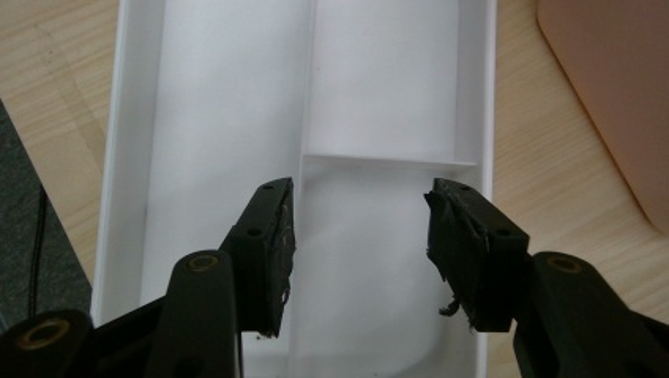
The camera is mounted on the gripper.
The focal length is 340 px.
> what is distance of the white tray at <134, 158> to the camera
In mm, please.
Approx. 155 millimeters
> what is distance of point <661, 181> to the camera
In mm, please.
Approx. 153 millimeters
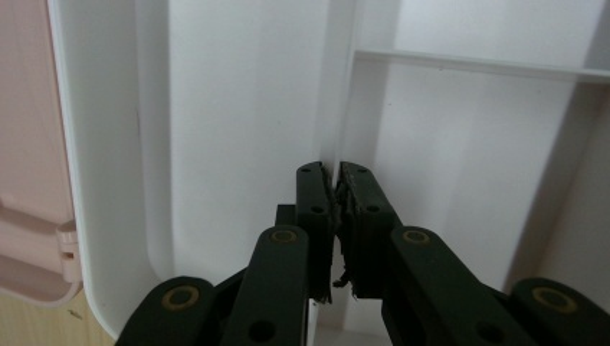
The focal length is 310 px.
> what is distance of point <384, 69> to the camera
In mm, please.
Approx. 161 millimeters
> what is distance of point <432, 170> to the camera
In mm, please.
Approx. 172 millimeters
